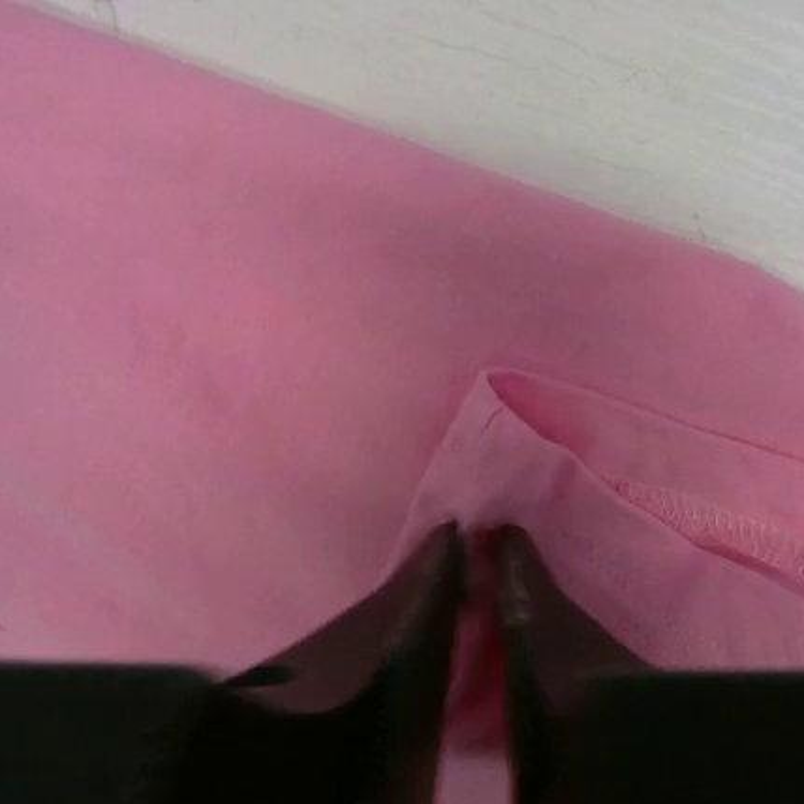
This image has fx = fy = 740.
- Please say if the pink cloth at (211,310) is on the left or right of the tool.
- That's left.
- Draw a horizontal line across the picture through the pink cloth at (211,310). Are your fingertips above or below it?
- In the picture, the fingertips are below the pink cloth at (211,310).
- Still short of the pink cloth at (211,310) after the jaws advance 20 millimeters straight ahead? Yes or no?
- yes
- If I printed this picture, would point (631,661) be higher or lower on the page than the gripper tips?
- Point (631,661) is lower in the picture.
